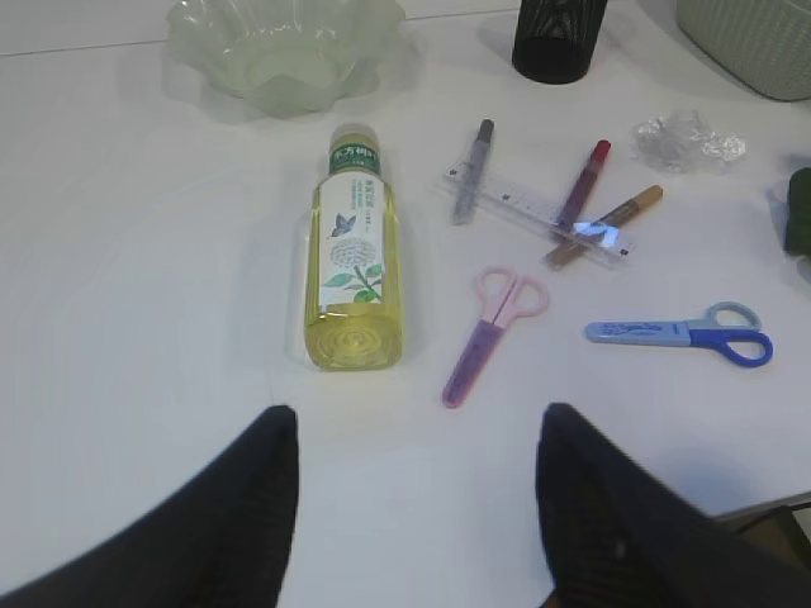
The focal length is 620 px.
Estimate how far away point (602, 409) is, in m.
0.395
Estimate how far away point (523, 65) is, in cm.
62.8
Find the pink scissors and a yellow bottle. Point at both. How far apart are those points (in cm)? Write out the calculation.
Pink scissors: pixel (502, 309), depth ≈ 44.1 cm
Yellow bottle: pixel (352, 332), depth ≈ 37.1 cm
Difference across the image ≈ 10.1 cm
Depth difference = 44.1 − 37.1 = 7.0 cm
Distance = √(difference across the image² + depth difference²) = √(10.1² + 7.0²) = 12.3 cm
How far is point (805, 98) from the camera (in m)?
0.612
